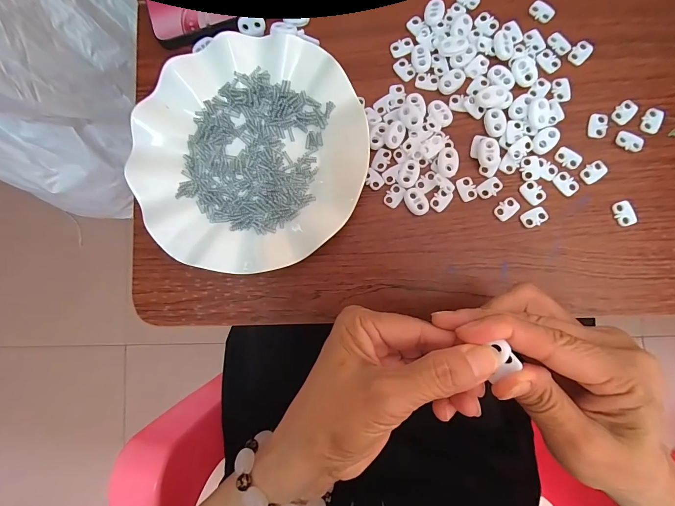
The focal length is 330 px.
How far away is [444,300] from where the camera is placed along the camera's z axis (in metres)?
0.263

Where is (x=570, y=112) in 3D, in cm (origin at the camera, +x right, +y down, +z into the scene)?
(18.2, -11.0, 26.0)

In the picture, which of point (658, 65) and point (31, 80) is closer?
point (658, 65)

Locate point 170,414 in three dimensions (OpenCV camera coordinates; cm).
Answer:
(-18.1, 17.5, 36.1)

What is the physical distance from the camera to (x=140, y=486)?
288 millimetres

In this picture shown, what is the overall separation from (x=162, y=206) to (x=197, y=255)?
2.01 inches

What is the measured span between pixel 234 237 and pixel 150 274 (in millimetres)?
84

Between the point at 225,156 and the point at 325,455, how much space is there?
0.230m

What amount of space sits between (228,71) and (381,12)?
14.0cm

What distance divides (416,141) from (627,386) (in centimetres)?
19.9

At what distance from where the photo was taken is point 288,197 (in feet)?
0.876

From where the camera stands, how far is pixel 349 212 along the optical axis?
248 mm

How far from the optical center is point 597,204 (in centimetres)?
25.3

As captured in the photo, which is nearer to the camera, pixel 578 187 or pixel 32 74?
pixel 578 187

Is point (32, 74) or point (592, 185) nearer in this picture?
point (592, 185)

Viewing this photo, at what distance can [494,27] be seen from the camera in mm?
270

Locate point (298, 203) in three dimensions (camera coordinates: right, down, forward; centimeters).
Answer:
(-3.1, -4.0, 26.5)

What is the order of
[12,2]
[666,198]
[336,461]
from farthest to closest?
[12,2]
[666,198]
[336,461]

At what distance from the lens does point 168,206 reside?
10.49 inches

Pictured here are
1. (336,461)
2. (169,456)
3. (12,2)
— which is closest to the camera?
(336,461)

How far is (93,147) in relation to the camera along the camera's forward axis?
0.546m

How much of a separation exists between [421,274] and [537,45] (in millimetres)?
205

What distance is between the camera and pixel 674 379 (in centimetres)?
71.4
